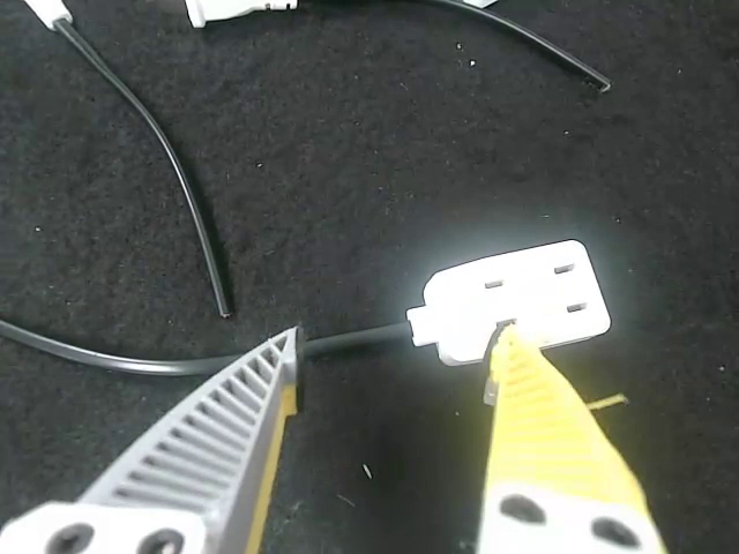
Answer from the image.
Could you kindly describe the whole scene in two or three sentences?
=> A white, flat socket block with slots in its face lies on a dark, speckled surface, with a dark cable running from it to the left. More dark cables and some partly visible white pieces are near the top of the view. Two ribbed gripper fingers come in from the bottom, and the one on the right is bright yellow.
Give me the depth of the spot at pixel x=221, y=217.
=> Its depth is about 17cm.
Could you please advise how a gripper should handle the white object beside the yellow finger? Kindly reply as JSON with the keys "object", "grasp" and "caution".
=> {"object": "white socket block with a cable", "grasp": "close the fingers gently on opposite sides of the hard white body", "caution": "avoid pulling on the cable, and make sure it is unplugged before moving it"}
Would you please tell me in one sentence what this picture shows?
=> Two gripper fingers, one grey and one yellow, reach over a dark surface where a white socket block with a cable lies.
